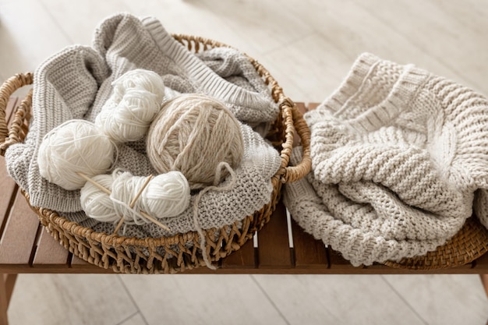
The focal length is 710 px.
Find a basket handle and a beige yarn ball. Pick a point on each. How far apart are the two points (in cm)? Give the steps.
Basket handle: at (288, 145), depth: about 97.8 cm
Beige yarn ball: at (195, 139), depth: about 89.6 cm
Offset in the image plane: about 12.2 cm
Depth offset = 97.8 - 89.6 = 8.2 cm
Distance = sqrt(offset in the image plane^2 + depth offset^2) = sqrt(12.2^2 + 8.2^2) = 14.7 cm
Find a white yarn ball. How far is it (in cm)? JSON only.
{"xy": [127, 188], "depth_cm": 86.5}
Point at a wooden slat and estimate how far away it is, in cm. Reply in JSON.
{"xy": [274, 241], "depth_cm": 100.8}
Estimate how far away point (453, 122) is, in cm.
101.7
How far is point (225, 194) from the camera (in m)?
0.890
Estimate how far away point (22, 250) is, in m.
0.975
